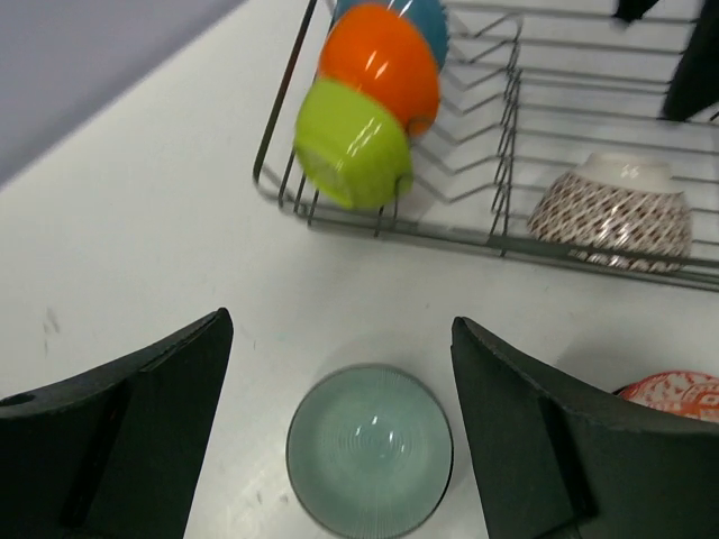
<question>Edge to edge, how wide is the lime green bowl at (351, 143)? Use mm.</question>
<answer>Somewhere near 101 mm.</answer>
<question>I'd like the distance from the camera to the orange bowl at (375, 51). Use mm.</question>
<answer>Its depth is about 321 mm.</answer>
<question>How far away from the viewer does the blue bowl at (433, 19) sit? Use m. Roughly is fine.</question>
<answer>It's 0.34 m away.</answer>
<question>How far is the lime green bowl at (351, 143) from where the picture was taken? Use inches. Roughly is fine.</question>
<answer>About 12 in.</answer>
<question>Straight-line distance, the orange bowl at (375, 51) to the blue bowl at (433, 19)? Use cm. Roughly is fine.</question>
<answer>I'd say 6 cm.</answer>
